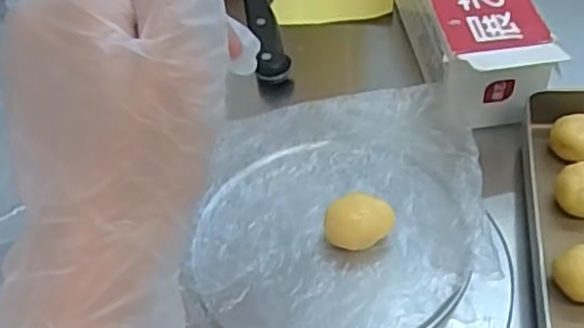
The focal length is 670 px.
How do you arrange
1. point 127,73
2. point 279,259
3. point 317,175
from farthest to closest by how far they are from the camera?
point 317,175
point 279,259
point 127,73

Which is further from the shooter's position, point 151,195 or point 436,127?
point 436,127

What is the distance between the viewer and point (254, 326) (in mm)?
293

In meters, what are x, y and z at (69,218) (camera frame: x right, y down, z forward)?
(-0.066, 0.017, 0.204)

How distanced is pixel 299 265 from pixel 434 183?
8.2 centimetres

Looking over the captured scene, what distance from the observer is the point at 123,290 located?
0.675ft

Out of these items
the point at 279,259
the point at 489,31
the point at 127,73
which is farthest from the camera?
the point at 489,31

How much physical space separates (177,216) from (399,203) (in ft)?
0.509

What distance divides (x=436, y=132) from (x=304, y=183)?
2.99 inches

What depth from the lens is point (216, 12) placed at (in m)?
0.207

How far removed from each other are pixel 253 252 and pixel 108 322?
130 mm

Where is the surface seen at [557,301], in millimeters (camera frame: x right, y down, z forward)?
(133, 68, 322)

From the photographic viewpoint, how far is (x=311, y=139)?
1.233 ft

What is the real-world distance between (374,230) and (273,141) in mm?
93

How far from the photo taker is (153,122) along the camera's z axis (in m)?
0.199

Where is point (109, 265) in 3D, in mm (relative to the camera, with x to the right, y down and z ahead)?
(-55, 31, 203)

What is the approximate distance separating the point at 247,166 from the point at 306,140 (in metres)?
0.037

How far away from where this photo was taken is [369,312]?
0.289m

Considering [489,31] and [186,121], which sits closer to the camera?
[186,121]

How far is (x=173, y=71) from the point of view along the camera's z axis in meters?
0.196

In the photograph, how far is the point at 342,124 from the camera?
381mm

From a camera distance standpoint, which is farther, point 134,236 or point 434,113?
point 434,113

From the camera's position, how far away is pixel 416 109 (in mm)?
382
